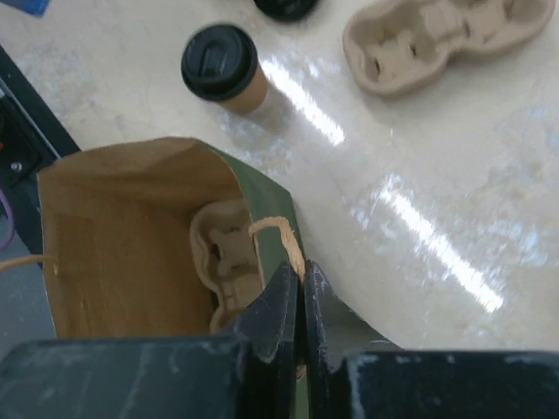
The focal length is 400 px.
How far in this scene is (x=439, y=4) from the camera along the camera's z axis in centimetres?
42.9

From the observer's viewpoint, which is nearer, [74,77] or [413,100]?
[413,100]

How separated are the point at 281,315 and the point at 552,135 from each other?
469mm

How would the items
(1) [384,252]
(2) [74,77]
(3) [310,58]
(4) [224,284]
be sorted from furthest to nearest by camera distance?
(2) [74,77] > (3) [310,58] > (1) [384,252] > (4) [224,284]

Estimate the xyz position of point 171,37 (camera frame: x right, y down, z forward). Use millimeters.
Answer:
(-151, -241, 579)

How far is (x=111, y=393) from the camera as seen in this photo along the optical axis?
31mm

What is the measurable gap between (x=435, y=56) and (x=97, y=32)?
484mm

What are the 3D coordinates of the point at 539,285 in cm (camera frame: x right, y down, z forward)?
(28.5, 8.3, 41.7)

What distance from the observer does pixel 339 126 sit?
0.50 meters

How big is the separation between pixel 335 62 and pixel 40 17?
471mm

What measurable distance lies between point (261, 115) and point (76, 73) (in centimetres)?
30.1

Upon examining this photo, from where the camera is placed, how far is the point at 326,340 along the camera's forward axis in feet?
0.25

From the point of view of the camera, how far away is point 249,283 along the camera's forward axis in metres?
0.43

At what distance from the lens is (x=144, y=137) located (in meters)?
0.57

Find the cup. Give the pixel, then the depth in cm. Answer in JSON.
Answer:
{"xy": [224, 67], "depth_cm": 43.1}

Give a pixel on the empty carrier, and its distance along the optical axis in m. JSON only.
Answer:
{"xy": [447, 27], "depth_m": 0.418}

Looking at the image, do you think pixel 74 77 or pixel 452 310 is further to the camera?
pixel 74 77

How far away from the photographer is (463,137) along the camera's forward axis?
457 millimetres

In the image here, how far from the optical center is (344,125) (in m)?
0.50
